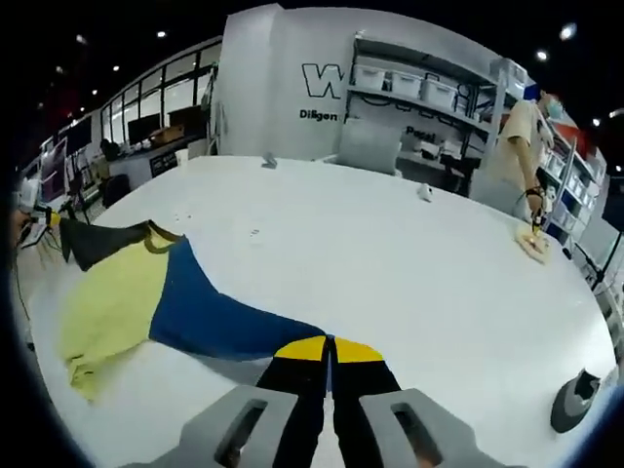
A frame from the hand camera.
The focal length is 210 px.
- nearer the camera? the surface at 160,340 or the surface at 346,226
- The surface at 160,340
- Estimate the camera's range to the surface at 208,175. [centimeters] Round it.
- Approx. 69 centimetres
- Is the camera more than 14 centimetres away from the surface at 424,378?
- Yes
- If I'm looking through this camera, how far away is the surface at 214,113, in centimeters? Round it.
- Approx. 186 centimetres
